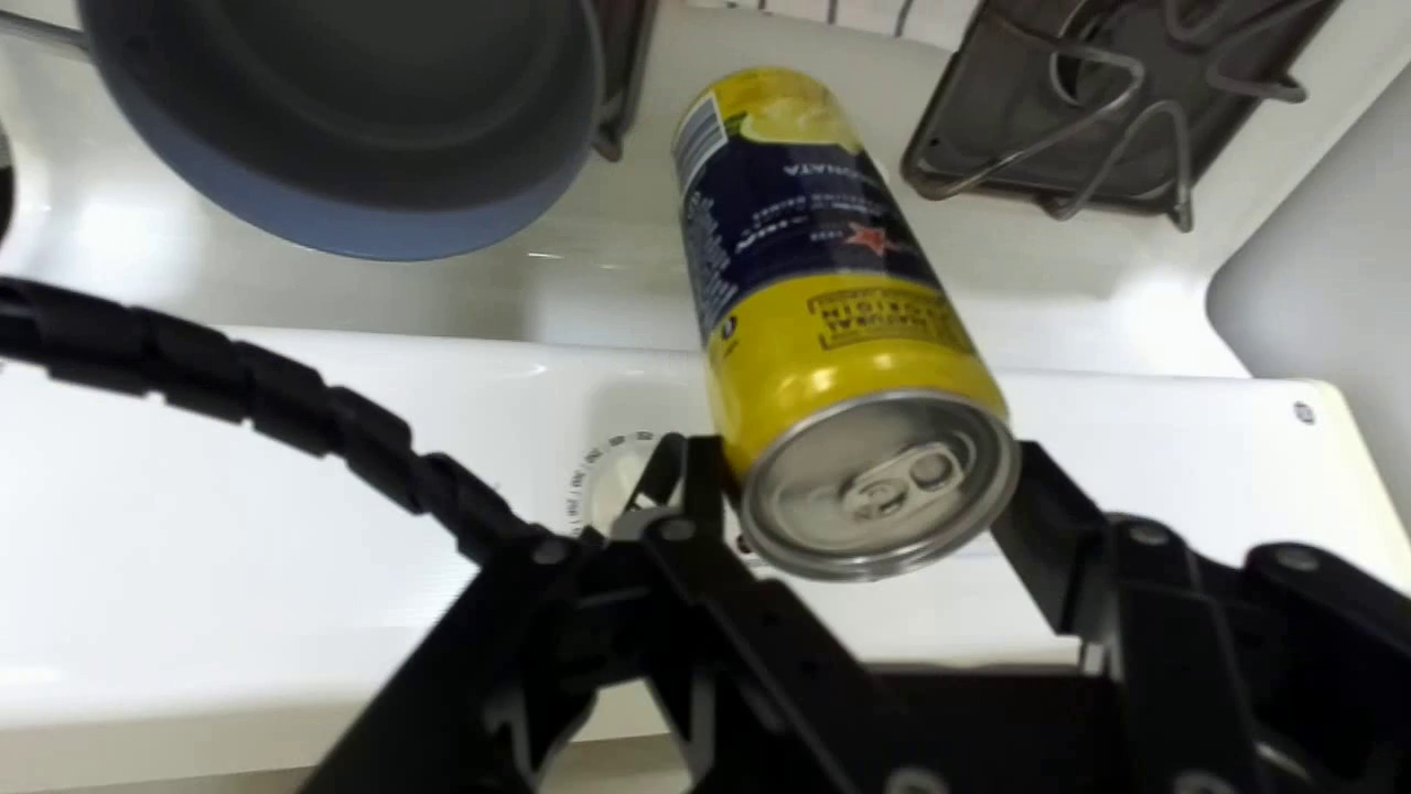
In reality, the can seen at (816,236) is 4.9 cm wide.
